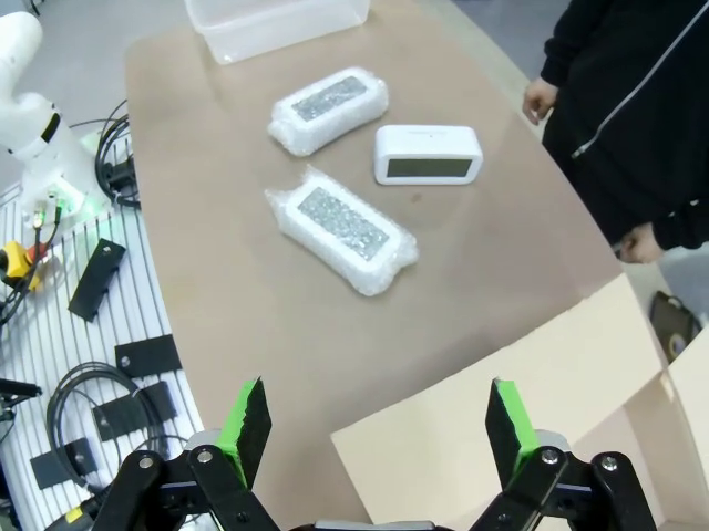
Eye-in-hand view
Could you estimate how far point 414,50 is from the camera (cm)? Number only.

63

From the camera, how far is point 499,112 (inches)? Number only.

23

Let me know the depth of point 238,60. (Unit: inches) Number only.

24

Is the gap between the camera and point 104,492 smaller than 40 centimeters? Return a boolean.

false

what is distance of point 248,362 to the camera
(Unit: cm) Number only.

45

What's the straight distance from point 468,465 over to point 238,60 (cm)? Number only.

69

